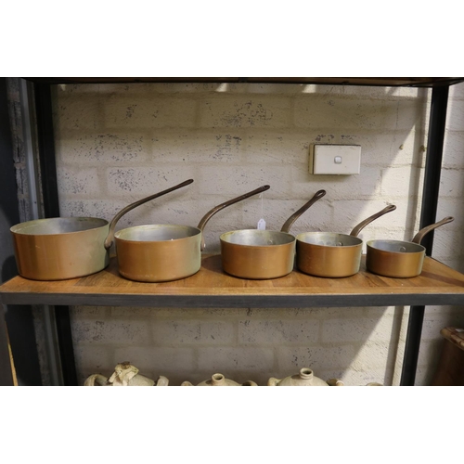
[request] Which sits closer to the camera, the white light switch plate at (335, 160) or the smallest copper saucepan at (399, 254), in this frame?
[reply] The smallest copper saucepan
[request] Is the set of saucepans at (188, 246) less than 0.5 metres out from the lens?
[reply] No
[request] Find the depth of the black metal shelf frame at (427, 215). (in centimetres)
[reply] About 125.4 centimetres
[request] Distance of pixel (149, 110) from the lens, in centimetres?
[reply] About 121.5 centimetres
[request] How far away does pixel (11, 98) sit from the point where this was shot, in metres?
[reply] About 1.168 metres
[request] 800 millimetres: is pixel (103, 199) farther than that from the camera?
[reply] Yes
